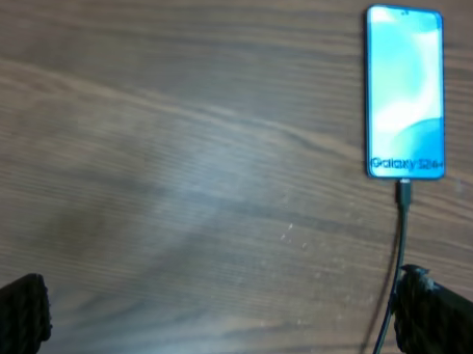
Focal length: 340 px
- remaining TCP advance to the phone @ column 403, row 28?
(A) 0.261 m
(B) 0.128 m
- (A)
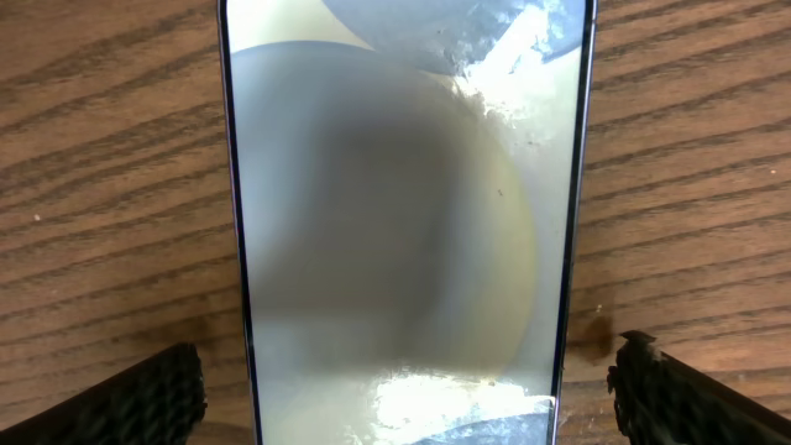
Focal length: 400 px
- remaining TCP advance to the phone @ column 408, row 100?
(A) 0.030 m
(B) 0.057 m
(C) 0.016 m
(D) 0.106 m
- (C)
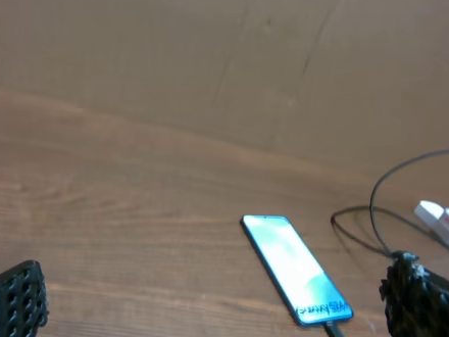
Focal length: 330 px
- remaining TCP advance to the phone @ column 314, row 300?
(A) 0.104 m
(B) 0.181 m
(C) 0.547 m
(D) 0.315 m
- (B)
